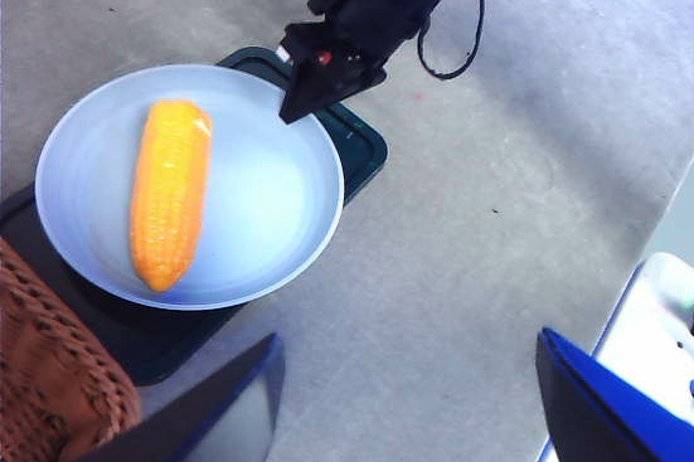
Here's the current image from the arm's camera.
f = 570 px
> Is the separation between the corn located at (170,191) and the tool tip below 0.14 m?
No.
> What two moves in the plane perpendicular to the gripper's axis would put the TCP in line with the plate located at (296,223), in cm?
Go 9.0 cm to the left and 9.3 cm down.
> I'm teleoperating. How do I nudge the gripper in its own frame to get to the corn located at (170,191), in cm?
The fingertips will meet the corn located at (170,191) after a gripper-frame move of 16.3 cm to the left, 5.2 cm down and 25.9 cm forward.
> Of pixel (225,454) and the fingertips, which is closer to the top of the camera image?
The fingertips are closer to the top edge than pixel (225,454).
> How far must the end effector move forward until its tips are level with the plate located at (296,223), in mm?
Something like 303 mm.
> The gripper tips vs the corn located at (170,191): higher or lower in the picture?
In the picture, the gripper tips appear lower than the corn located at (170,191).
